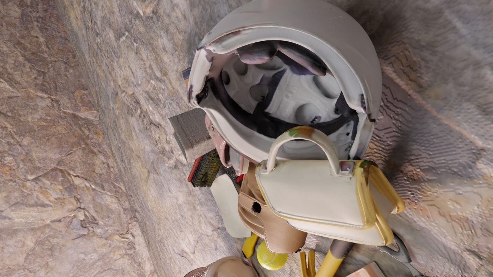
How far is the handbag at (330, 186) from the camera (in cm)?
42.4
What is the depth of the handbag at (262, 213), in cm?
62.3
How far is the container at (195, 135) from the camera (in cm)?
79.3
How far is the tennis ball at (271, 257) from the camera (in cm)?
75.2
